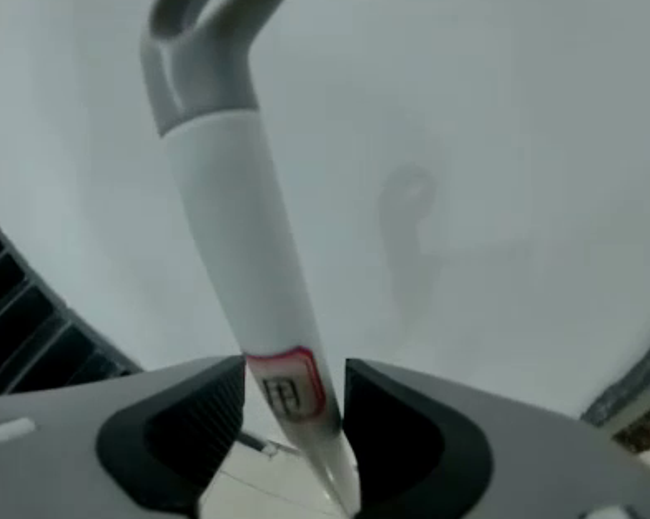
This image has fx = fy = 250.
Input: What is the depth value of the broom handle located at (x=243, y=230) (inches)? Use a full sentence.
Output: The camera is separated from the broom handle located at (x=243, y=230) by 2.6 in.
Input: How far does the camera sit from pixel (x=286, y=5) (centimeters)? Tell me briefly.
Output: In camera coordinates, pixel (x=286, y=5) has a depth of 8.4 cm.
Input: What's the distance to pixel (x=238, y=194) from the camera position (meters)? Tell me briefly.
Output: Pixel (x=238, y=194) appears at a camera distance of 0.062 m.
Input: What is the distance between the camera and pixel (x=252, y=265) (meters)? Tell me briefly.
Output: Measured from the camera, pixel (x=252, y=265) is 0.070 m away.
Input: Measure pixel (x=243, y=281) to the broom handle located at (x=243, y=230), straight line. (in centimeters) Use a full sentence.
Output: In the real scene, pixel (x=243, y=281) and the broom handle located at (x=243, y=230) are separated by 1.6 cm, point to point.
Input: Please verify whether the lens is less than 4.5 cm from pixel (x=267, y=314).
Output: Nope
